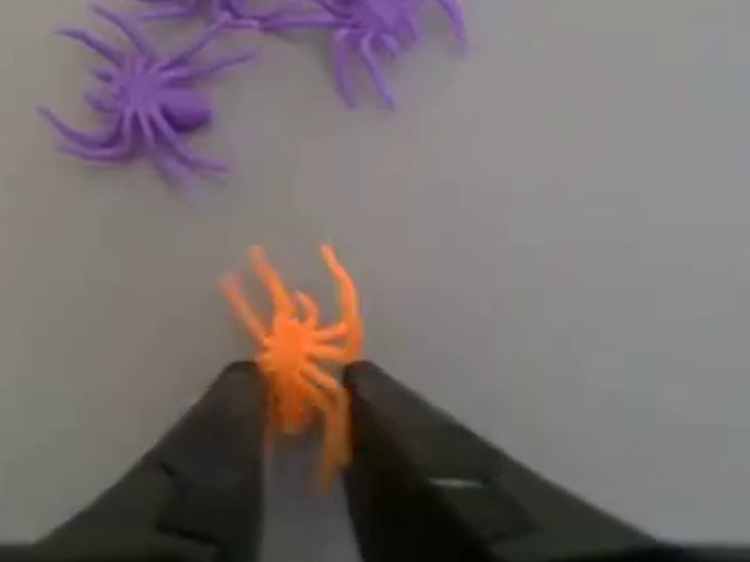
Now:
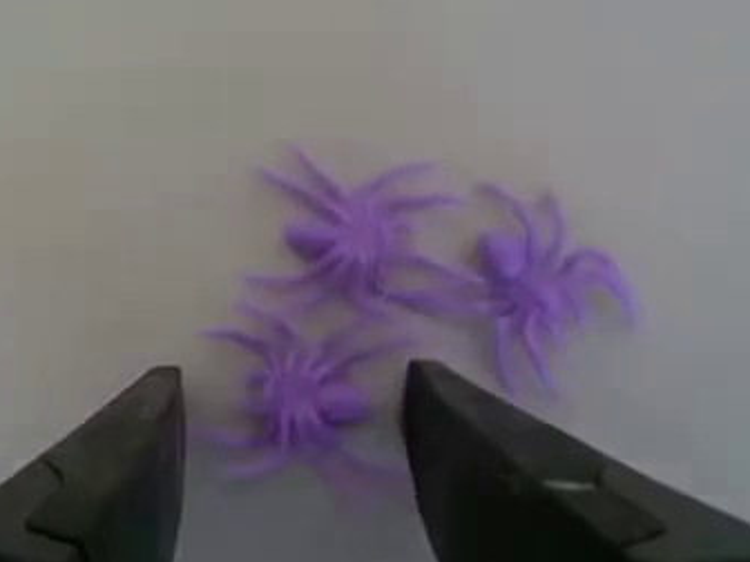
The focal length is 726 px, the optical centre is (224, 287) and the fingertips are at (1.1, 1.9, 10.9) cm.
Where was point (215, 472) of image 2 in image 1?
[66, 155]
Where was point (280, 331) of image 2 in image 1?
[133, 39]
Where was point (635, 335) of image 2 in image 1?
[467, 60]
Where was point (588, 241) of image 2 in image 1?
out of view
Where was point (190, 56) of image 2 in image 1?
out of view
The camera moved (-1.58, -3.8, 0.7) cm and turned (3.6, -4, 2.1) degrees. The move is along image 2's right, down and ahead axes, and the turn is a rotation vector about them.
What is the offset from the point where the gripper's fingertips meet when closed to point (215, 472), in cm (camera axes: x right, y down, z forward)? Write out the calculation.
Match in image 1: (66, 155)
Lens distortion: small
Without the rotation = (66, 155) rotated by (-3.6, 4, -2.1) degrees = (116, 208)
Parallax in y = 208 - 472 = -264 px
Pixels from centre = 208 - 287 = -79 px
Depth = (focal length × move down - pixels from centre × move ahead) / parallax = (726 × (-3.8) - (-79) × 0.7) / (-264) = (-2758.8 - (-55.3)) / (-264) = -2703.5 / (-264) = 10.2 cm
Right of the camera = (x - centre x) × depth / focal length = (215 - 224) × 10.2 / 726 = -0.1 cm
Down from the camera = (y - centre y) × depth / focal length = (472 - 287) × 10.2 / 726 = 2.6 cm
Offset = (right, down, depth) - fingertips = (-0.1, 2.6, 10.2) - (1.1, 1.9, 10.9) = (-1.2, 0.7, -0.7) cm
Would closing now pinch that exact spot? yes
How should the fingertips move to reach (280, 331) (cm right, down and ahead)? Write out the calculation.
Match in image 1: (133, 39)
Lens distortion: small
Without the rotation = (133, 39) rotated by (-3.6, 4, -2.1) degrees = (177, 93)
Parallax in y = 93 - 331 = -238 px
Pixels from centre = 93 - 287 = -194 px
Depth = (focal length × move down - pixels from centre × move ahead) / parallax = (726 × (-3.8) - (-194) × 0.7) / (-238) = (-2758.8 - (-135.8)) / (-238) = -2623 / (-238) = 11.0 cm
Right of the camera = (x - centre x) × depth / focal length = (280 - 224) × 11.0 / 726 = 0.8 cm
Down from the camera = (y - centre y) × depth / focal length = (331 - 287) × 11.0 / 726 = 0.7 cm
Offset = (right, down, depth) - fingertips = (0.8, 0.7, 11.0) - (1.1, 1.9, 10.9) = (-0.3, -1.2, 0.1) cm
Would closing now pinch that exact spot? maybe
